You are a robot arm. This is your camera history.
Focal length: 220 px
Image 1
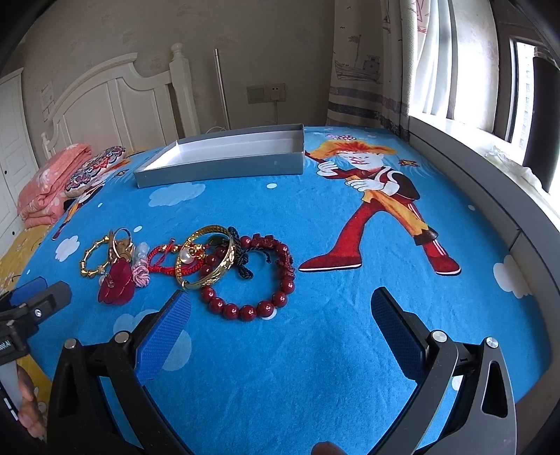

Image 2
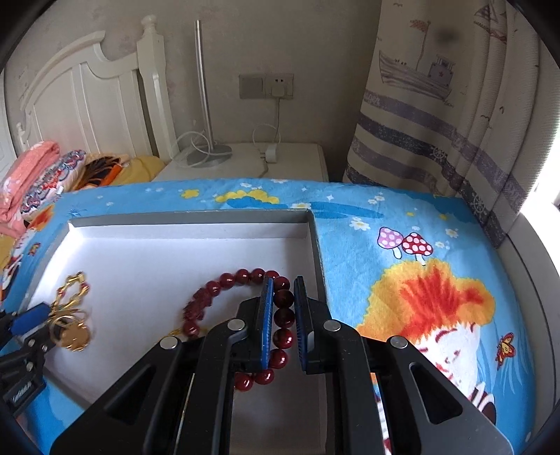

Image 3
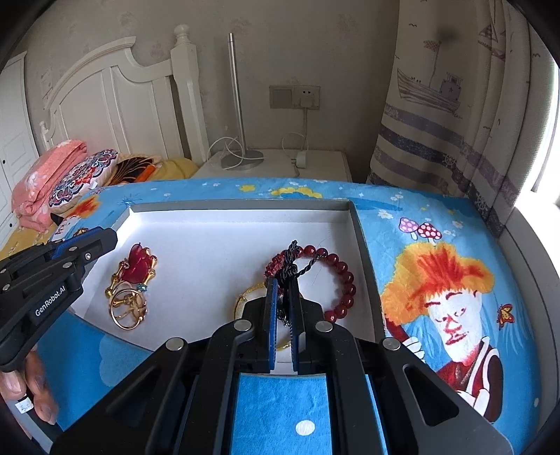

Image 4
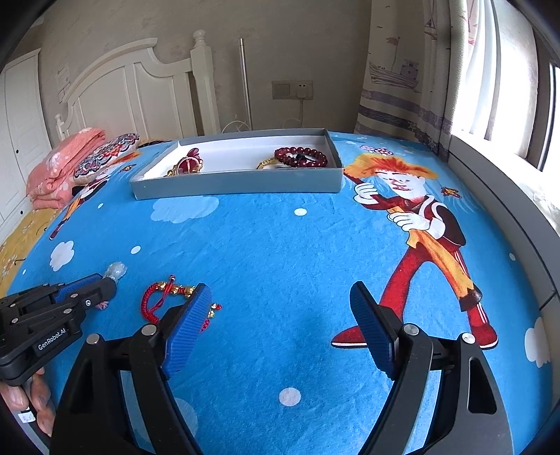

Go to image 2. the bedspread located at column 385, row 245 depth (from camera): 0.182 m.
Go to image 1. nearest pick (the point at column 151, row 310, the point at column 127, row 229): The point at column 151, row 310.
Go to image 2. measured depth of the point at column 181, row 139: 0.703 m.
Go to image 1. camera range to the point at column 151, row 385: 0.098 m.
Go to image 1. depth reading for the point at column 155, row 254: 0.192 m.
